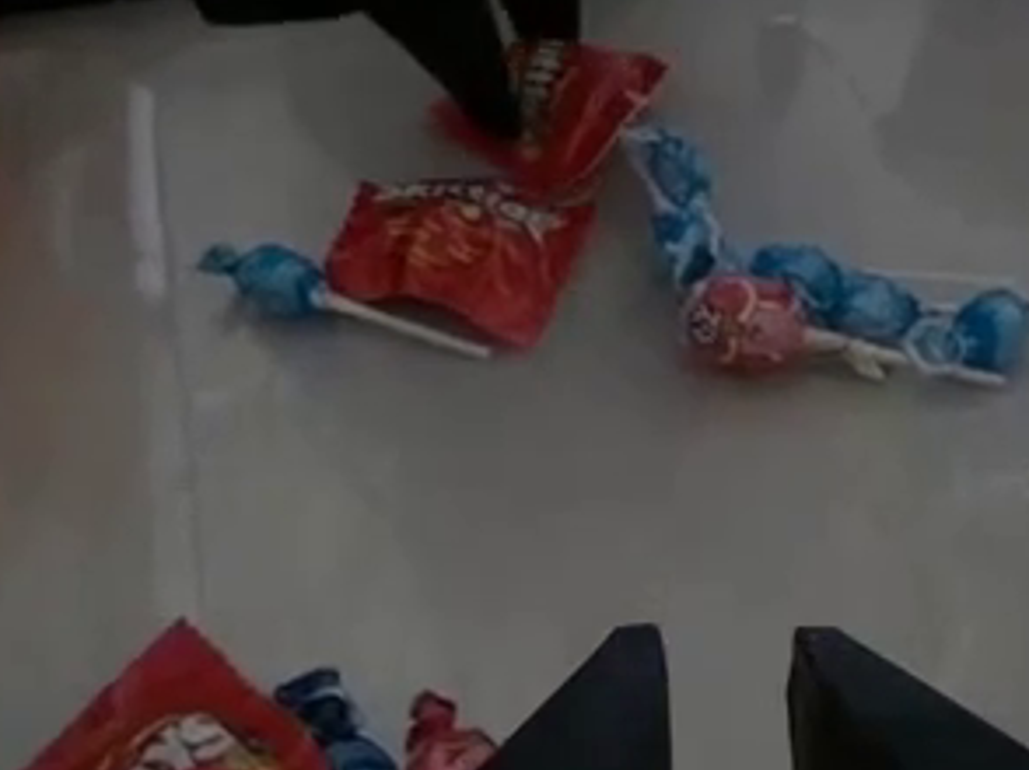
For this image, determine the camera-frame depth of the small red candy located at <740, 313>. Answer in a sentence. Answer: The distance between the lens and the small red candy located at <740, 313> is 30.3 centimetres.
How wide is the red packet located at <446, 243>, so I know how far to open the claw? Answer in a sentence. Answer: The real width of the red packet located at <446, 243> is roughly 6.9 centimetres.
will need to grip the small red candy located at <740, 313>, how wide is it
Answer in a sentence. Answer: The width of the small red candy located at <740, 313> is 3.3 centimetres.
